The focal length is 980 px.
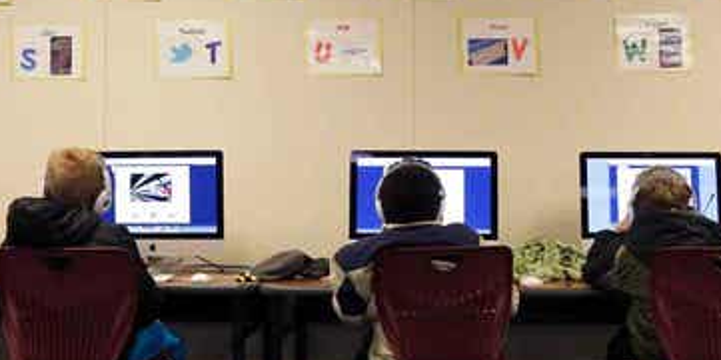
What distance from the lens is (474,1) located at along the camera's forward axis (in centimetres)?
363

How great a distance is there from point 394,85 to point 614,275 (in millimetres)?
1189

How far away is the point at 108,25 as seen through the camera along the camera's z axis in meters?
3.70

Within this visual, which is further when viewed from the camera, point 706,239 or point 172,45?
point 172,45

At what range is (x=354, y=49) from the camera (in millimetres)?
3644

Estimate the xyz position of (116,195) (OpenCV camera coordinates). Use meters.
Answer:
(-0.84, 0.05, 3.40)

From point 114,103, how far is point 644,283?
80.7 inches

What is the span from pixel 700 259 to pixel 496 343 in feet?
1.79

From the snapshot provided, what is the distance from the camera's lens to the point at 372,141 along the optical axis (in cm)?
364

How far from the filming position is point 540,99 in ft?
11.9

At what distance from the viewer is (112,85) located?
3.70 m

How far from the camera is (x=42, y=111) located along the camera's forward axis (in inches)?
146

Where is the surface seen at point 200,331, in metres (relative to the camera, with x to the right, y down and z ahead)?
(-0.59, 0.56, 3.69)

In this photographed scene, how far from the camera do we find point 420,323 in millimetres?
2461

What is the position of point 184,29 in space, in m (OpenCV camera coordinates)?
(-0.65, -0.56, 3.67)

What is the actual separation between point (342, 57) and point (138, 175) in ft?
2.81

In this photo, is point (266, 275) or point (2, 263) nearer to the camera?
point (2, 263)

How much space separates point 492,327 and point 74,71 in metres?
2.02

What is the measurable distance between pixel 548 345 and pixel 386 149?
931mm

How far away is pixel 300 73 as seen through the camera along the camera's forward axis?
3.66 meters

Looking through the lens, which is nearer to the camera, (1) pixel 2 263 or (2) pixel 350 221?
(1) pixel 2 263
